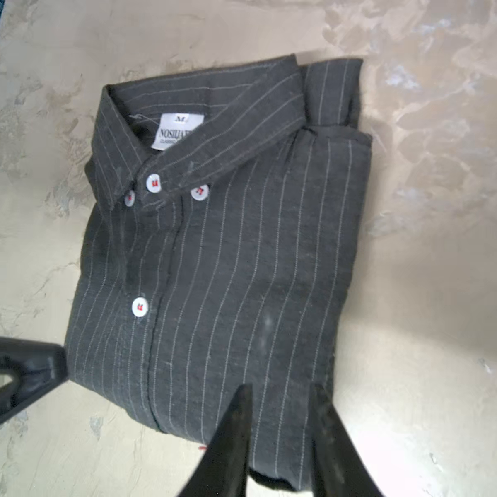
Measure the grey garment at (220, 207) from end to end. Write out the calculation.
True span ≈ 22.1 cm
Edge pixels: (183, 436), (244, 65)
Apparent span = √((244 - 183)² + (436 - 65)²) = 376 px
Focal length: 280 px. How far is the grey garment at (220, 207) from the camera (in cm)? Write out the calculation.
Depth = focal length × true span / apparent span = 280 × 22.1 / 376 = 16.5 cm
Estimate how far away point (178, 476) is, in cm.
20.3
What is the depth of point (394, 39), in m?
0.182
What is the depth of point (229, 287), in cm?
16.2
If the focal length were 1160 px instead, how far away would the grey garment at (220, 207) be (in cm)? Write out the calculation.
Depth = focal length × true span / apparent span = 1160 × 22.1 / 376 = 68.2 cm
